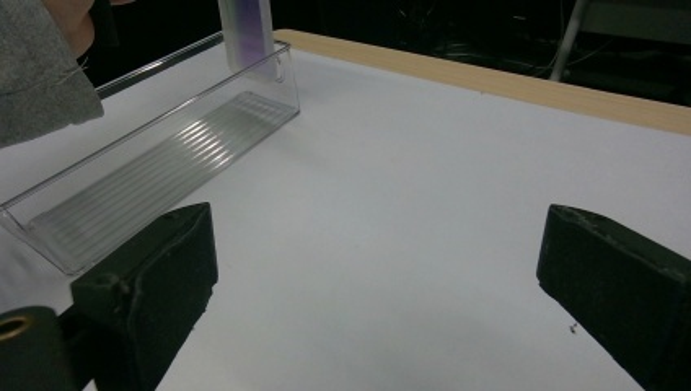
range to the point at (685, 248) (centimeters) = 21.9
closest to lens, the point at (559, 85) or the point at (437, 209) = point at (437, 209)
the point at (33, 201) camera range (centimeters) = 21.2
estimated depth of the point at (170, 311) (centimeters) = 6.4
